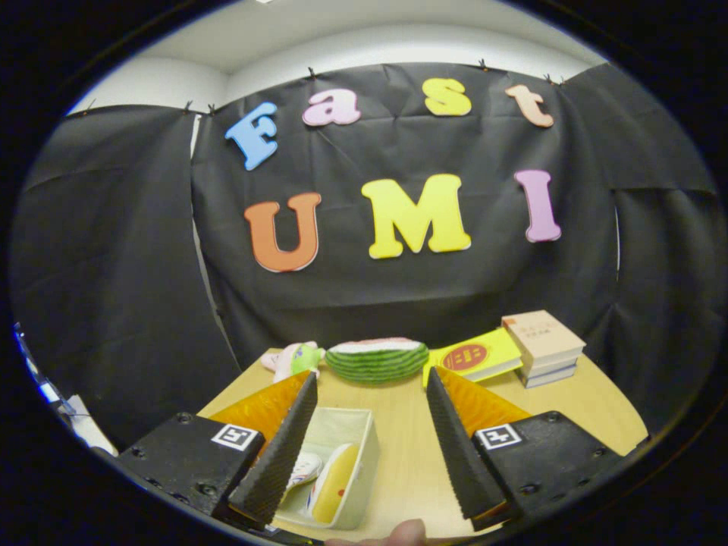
If you stretched a string from pixel (213, 393) straight to pixel (252, 329), how long would it be?
Roughly 413 mm

does pixel (492, 384) exceed 900 mm in distance from the camera
Write 1 for yes and 0 for no.
0

Depth reading at pixel (252, 329)?
Roughly 915 mm

Where along the depth axis is pixel (284, 137), counting from the camera?
Roughly 799 mm

What's the z-distance of pixel (186, 180) from the camera?
Roughly 740 mm

Give me the range from the camera to pixel (526, 371).
Roughly 473 mm

Q: distance between pixel (492, 384) and pixel (509, 295)?
Roughly 415 mm

